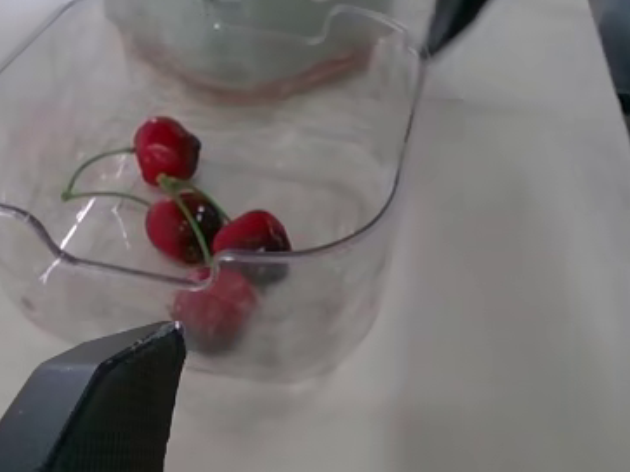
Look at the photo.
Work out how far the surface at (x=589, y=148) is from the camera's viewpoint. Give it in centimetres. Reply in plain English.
The range from the camera to the surface at (x=589, y=148) is 36.1 cm.
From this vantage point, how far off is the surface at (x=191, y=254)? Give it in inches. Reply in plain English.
In camera coordinates, the surface at (x=191, y=254) has a depth of 11.0 in.
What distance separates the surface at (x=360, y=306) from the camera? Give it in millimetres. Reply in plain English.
In this image, the depth of the surface at (x=360, y=306) is roughly 277 mm.
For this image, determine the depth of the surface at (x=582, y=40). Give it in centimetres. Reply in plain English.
Along the camera's viewing axis, the surface at (x=582, y=40) is 44.2 cm out.
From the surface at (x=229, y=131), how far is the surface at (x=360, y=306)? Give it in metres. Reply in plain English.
The real-world distance between the surface at (x=229, y=131) and the surface at (x=360, y=306) is approximately 0.125 m.
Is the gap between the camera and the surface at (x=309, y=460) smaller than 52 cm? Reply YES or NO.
YES.
